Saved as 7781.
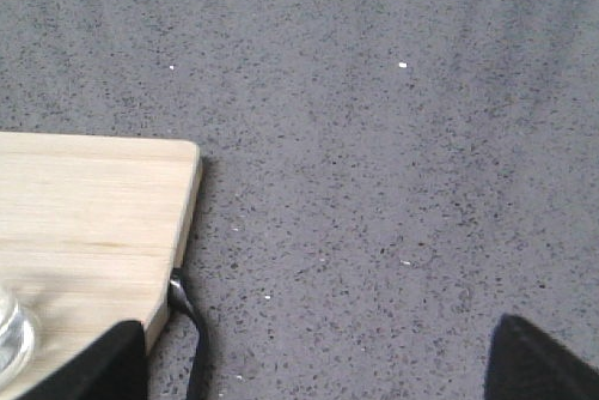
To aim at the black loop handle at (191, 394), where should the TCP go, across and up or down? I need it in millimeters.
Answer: Left 53 millimeters / down 84 millimeters.
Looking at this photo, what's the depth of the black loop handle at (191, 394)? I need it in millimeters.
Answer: 234 millimeters.
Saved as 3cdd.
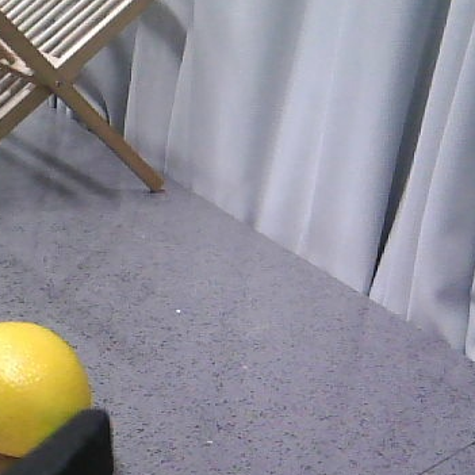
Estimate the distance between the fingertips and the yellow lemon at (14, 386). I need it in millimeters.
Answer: 257 millimeters.
